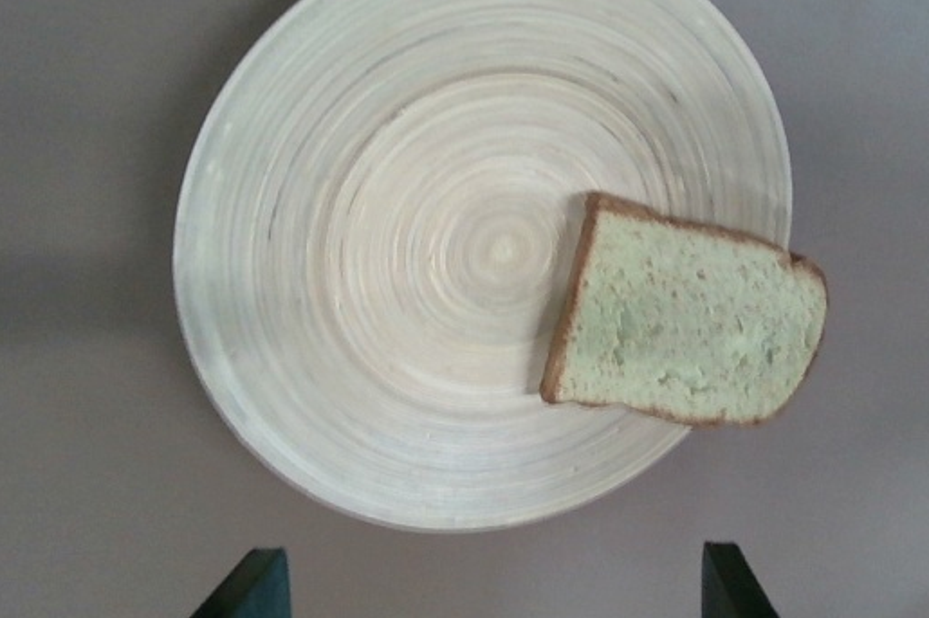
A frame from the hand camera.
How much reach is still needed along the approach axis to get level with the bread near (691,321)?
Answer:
around 21.3 cm
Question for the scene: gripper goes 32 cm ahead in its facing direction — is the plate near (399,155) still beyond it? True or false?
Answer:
false
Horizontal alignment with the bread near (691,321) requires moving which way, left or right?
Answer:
right
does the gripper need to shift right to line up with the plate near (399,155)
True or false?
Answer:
false
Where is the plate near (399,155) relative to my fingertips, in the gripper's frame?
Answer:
left: 5.6 cm / up: 11.2 cm / forward: 16.7 cm
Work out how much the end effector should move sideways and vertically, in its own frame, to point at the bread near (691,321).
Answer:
right: 8.9 cm / up: 2.9 cm
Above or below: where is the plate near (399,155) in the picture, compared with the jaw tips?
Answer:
above
